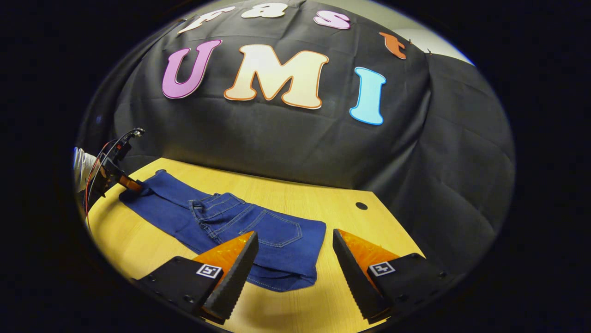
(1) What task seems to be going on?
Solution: Folding a pair of jeans
(2) I want to know how far the point at (330, 89) is from the camera.
Solution: About 48.6 cm.
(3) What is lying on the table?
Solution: A pair of dark blue jeans is lying on the table.
(4) Camera distance of the point at (409, 116)?
Solution: About 54.5 cm.
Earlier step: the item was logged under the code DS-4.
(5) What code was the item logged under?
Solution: The item was logged under the code DS-4.
(6) Is the point at (369, 121) more remote from the camera than the jeans located at (240, 227)? Answer yes or no.
Solution: Yes.
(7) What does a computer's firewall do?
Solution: It filters network traffic to block unwanted connections.
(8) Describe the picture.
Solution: A fisheye view shows two black and orange gripper fingers near dark blue jeans on a wooden table, with another gripper at the left and colorful letters reading "Fast UMI" on a black cloth behind.
